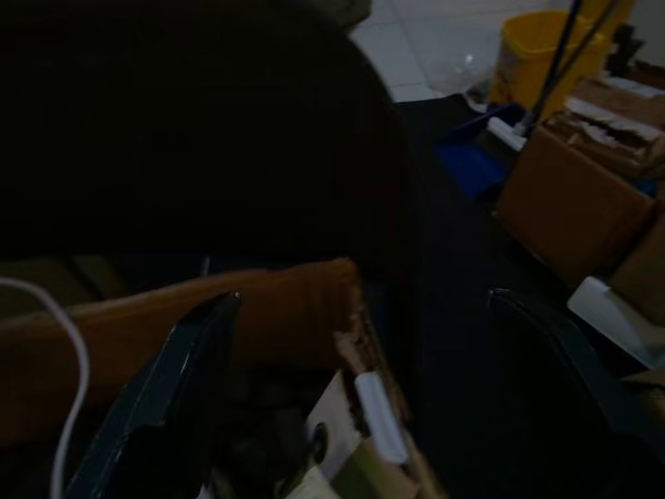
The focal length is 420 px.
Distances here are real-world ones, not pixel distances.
I want to know how far the point at x=309, y=401 is from the point at x=547, y=317.
Answer: 26.4 centimetres
Which is the far one, the point at x=565, y=108 or the point at x=547, y=317?
Answer: The point at x=565, y=108
Which is farther away in this picture, the point at x=583, y=356 or the point at x=336, y=181?
Answer: The point at x=336, y=181
Work out which of the point at x=299, y=349 and the point at x=379, y=385 is closer to the camera.
Answer: The point at x=379, y=385
